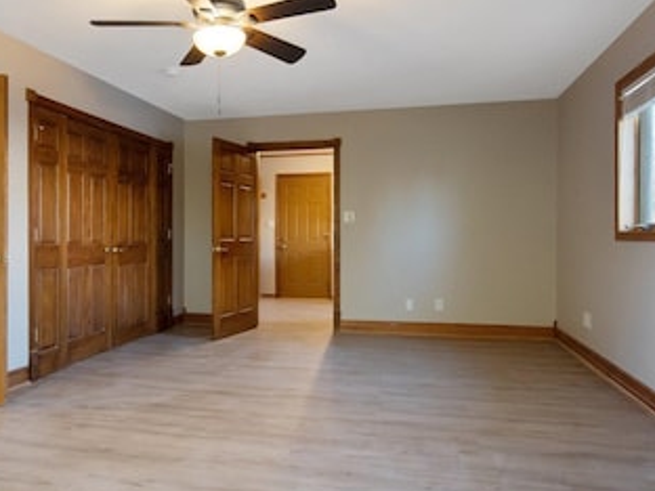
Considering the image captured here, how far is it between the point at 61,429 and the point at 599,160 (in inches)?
170

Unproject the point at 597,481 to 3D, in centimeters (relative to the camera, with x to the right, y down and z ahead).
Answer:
(116, 103, 262)

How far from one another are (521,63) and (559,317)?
8.53ft

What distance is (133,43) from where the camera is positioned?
387 cm

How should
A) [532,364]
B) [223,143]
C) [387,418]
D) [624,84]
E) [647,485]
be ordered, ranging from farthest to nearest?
[223,143] > [532,364] > [624,84] > [387,418] > [647,485]

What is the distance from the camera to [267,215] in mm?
9764

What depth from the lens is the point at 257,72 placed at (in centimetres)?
473

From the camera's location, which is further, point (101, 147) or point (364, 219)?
point (364, 219)

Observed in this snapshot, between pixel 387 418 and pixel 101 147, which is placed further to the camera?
pixel 101 147

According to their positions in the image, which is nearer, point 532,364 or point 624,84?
point 624,84

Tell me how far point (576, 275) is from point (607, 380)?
1252 mm

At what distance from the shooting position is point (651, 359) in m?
3.68

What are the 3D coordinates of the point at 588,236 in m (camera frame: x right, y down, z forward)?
(2.16, -0.09, 4.98)

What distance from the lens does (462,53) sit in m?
4.41

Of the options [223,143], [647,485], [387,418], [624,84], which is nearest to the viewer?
[647,485]

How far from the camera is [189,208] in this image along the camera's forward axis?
6611 millimetres

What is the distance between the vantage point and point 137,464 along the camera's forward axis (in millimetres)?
2612

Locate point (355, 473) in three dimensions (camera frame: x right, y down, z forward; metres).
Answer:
(0.11, 1.03, 2.62)

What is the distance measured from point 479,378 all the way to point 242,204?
3207 mm

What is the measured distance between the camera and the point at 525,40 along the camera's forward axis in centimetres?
417

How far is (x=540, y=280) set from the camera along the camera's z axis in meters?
6.06

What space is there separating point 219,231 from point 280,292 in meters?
4.15

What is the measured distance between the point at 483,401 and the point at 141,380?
2393 mm
